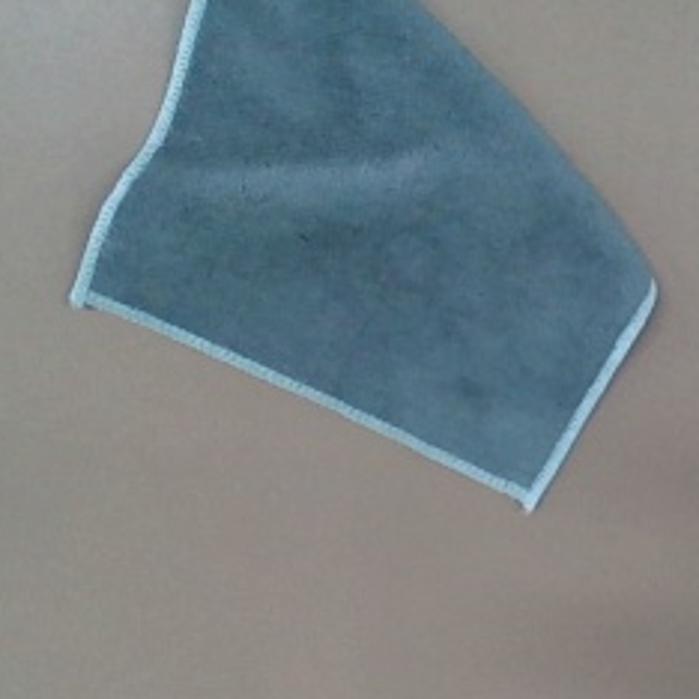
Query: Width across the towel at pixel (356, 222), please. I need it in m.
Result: about 0.241 m
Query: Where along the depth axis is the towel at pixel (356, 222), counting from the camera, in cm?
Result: about 53.0 cm
